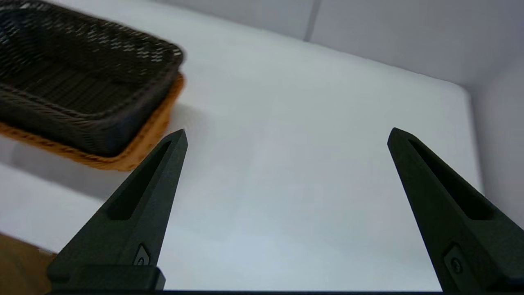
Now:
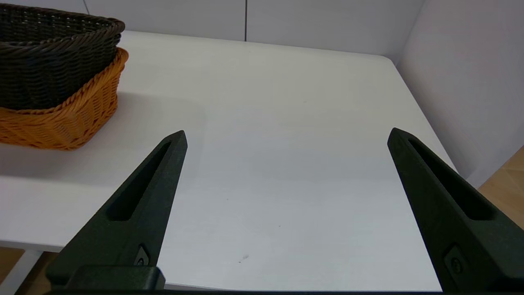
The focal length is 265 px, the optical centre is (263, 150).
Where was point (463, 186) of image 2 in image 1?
on the gripper
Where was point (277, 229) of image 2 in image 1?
out of view
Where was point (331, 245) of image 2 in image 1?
out of view
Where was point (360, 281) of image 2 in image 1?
out of view
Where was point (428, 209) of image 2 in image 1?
on the gripper
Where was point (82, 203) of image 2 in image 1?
hidden
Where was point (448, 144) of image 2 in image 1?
hidden
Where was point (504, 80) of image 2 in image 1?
out of view
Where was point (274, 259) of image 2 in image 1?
out of view
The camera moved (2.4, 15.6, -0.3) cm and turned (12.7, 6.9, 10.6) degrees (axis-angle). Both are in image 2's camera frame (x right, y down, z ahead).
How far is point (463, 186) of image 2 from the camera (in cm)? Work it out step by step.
In image 1: it moves with the camera, so can't triangulate
Estimated depth ~ 8.7 cm
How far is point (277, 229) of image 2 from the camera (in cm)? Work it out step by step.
In image 1: out of view, so can't triangulate
Estimated depth ~ 28.6 cm
